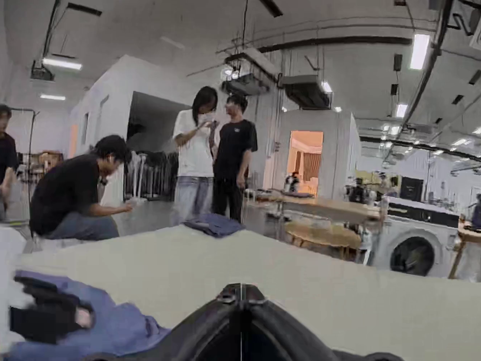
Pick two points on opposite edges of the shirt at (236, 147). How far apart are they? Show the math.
True span ~ 64.4 cm
Edge pixels: (231, 179), (242, 120)
Apparent span = sqrt((242 - 231)**2 + (179 - 120)**2) = 60 px
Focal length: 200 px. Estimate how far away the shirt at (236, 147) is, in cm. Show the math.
Distance from the camera = focal length * true span / apparent span = 200 * 64.4 / 60 = 214.7 cm
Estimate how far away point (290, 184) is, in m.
3.708
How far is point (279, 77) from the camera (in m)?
5.626
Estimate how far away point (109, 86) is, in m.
3.517
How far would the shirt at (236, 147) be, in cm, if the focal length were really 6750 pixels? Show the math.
Distance from the camera = focal length * true span / apparent span = 6750 * 64.4 / 60 = 7245.0 cm
